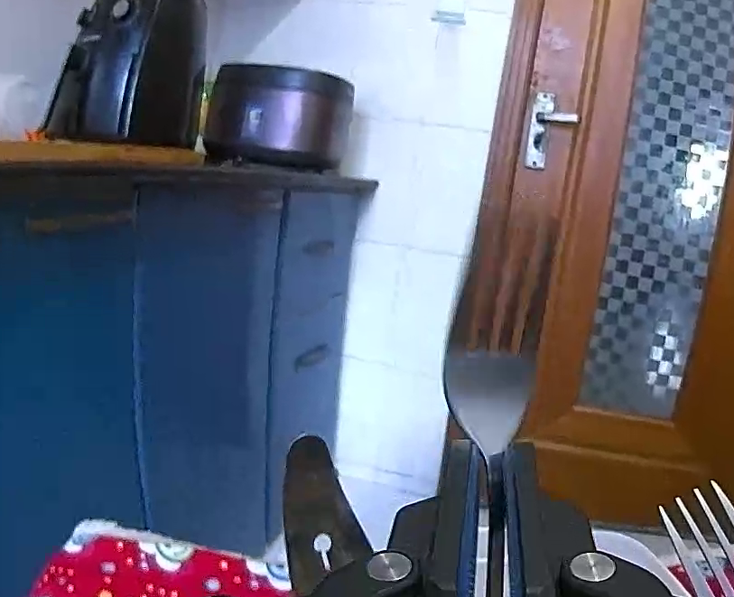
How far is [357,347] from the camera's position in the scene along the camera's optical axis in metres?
1.43

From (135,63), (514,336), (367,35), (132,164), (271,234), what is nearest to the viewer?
(514,336)

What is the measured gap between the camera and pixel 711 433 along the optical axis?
116.1 centimetres

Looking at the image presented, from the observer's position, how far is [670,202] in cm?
112.8

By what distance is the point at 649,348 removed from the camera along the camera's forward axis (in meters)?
1.20

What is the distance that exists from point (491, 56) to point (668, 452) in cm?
106.9

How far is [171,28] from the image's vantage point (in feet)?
2.60

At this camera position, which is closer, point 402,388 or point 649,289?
point 649,289

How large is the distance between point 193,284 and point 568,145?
87.4 centimetres

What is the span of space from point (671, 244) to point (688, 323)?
197 millimetres

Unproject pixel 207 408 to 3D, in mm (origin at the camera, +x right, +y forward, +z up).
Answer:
(-257, 846, -168)

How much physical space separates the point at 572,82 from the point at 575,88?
0.01m

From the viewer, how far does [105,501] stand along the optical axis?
2.020ft

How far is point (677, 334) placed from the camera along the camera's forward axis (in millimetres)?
1169

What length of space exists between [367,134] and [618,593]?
1.33m

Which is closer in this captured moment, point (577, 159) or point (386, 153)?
point (577, 159)

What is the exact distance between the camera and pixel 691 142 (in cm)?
108.7

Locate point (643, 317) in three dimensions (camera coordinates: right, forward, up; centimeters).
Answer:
(64.2, 119.1, -4.3)

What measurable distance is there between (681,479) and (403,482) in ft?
2.44

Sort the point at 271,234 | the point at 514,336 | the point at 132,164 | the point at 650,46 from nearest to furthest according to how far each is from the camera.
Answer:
the point at 514,336 < the point at 132,164 < the point at 271,234 < the point at 650,46

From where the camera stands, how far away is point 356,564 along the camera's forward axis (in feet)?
0.26

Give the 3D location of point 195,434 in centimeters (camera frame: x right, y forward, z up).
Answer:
(-27.2, 81.9, -20.4)
